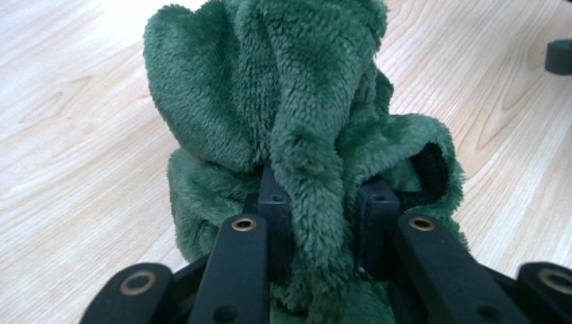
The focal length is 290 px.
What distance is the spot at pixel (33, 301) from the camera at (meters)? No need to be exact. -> Roughly 0.17 m
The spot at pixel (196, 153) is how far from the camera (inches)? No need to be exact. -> Roughly 4 in
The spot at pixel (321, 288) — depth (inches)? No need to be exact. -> Roughly 3 in
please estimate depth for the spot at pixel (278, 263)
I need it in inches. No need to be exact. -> Roughly 3 in
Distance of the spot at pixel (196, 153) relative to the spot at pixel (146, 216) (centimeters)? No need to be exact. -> Roughly 12 cm
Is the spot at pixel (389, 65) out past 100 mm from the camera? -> Yep
